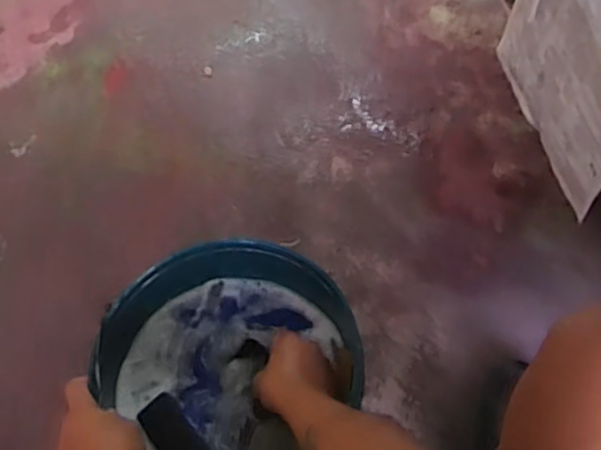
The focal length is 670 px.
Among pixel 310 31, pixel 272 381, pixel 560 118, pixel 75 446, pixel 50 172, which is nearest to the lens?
pixel 75 446

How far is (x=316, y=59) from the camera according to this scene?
1.43 m

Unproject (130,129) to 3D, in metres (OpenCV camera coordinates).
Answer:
(-0.347, -0.195, 1.350)

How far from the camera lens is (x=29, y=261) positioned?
3.910 ft

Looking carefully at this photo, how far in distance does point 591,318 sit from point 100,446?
47.0 cm

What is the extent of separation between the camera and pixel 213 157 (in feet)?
4.26

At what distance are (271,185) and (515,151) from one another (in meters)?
0.46

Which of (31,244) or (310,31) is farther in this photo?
(310,31)

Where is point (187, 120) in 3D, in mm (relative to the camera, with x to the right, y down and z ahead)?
(-232, -214, 1359)

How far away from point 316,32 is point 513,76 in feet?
2.06

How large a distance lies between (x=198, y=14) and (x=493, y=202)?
2.599ft

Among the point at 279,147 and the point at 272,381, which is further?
the point at 279,147

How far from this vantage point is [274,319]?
2.897 ft

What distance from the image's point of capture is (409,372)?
107.9cm

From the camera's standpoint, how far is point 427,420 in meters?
1.04

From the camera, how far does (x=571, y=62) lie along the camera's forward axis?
79.7cm

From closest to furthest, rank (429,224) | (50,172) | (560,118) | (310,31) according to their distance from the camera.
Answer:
(560,118) < (429,224) < (50,172) < (310,31)

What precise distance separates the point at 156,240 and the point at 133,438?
55.7 centimetres

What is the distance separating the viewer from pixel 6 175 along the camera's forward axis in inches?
51.46

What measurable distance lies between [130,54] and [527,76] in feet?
2.96

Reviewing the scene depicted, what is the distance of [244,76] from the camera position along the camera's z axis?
1420 millimetres

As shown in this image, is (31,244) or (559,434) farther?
(31,244)

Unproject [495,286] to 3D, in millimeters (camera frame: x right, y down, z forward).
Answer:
(332, 105, 1148)
